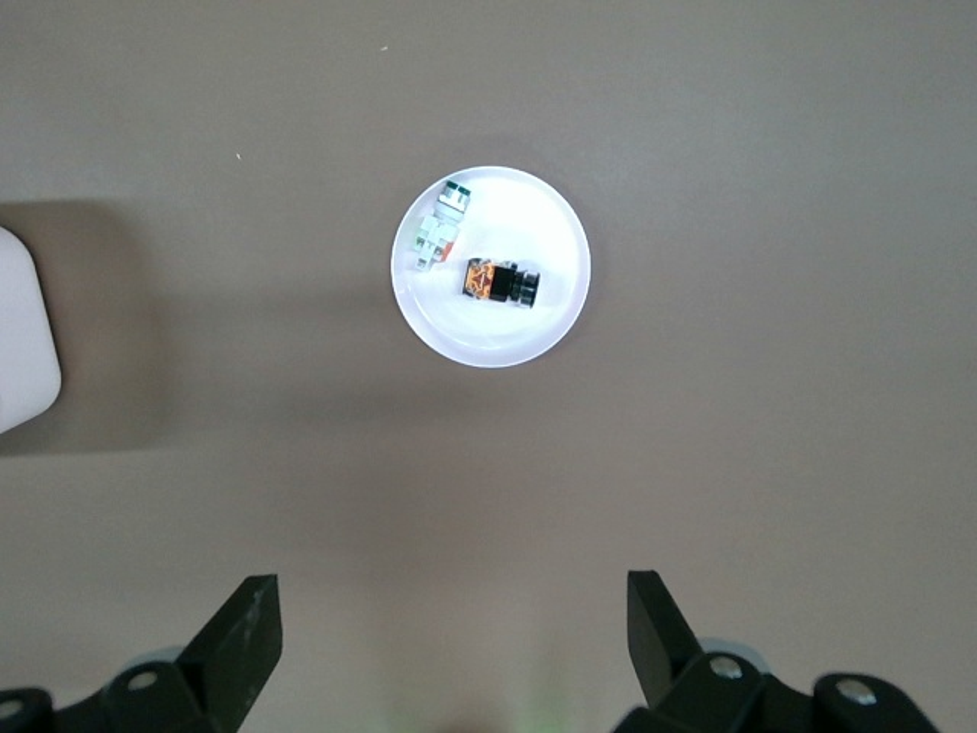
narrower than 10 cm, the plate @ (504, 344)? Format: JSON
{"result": false}
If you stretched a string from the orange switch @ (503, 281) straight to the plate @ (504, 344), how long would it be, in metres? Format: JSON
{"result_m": 0.066}
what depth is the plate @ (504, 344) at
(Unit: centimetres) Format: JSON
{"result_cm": 57.3}
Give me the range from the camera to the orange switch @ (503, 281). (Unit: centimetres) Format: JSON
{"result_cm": 53.6}
